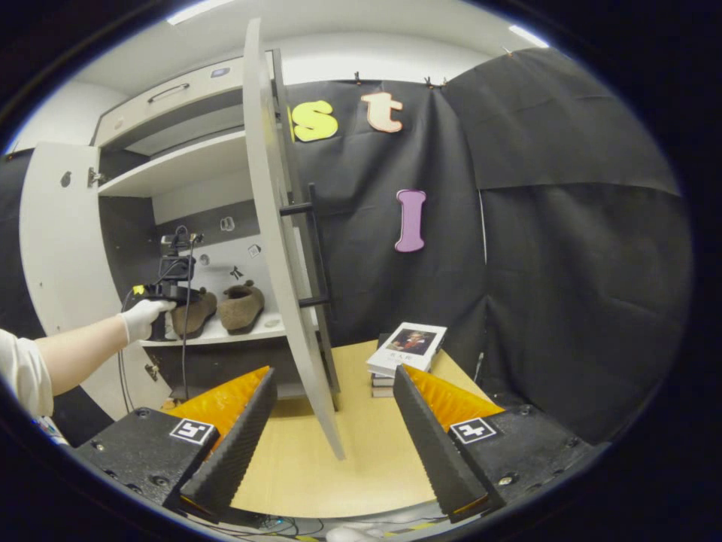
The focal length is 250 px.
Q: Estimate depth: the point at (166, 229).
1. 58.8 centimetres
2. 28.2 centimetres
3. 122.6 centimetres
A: 1. 58.8 centimetres
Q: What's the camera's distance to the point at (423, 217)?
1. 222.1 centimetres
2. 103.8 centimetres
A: 2. 103.8 centimetres
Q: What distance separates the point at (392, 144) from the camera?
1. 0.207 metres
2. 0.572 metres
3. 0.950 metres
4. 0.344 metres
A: 3. 0.950 metres
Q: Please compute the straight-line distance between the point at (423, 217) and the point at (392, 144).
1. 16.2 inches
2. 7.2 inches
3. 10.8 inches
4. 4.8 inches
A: 1. 16.2 inches
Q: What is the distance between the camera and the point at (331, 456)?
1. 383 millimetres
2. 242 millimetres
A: 1. 383 millimetres
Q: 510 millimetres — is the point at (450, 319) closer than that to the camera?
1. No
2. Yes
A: 1. No
